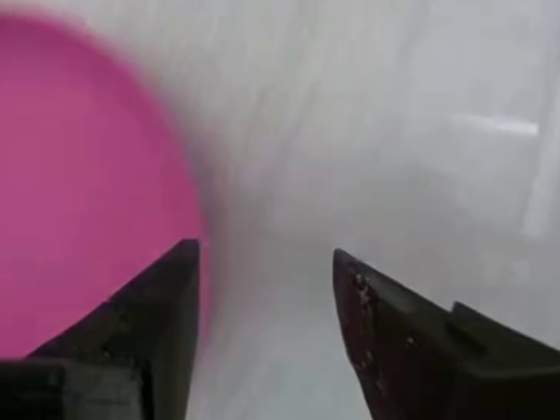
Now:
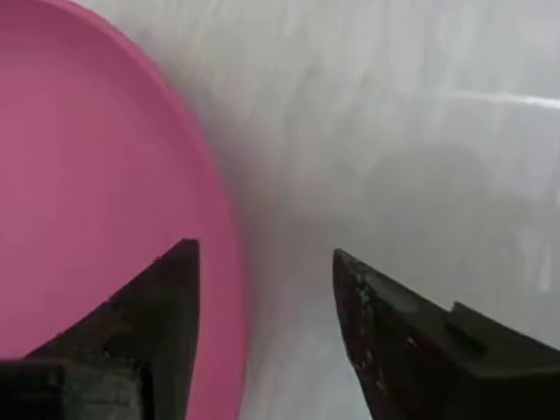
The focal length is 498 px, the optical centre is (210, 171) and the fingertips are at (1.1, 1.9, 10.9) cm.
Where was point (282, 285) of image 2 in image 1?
[254, 283]
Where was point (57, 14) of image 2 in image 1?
[60, 38]
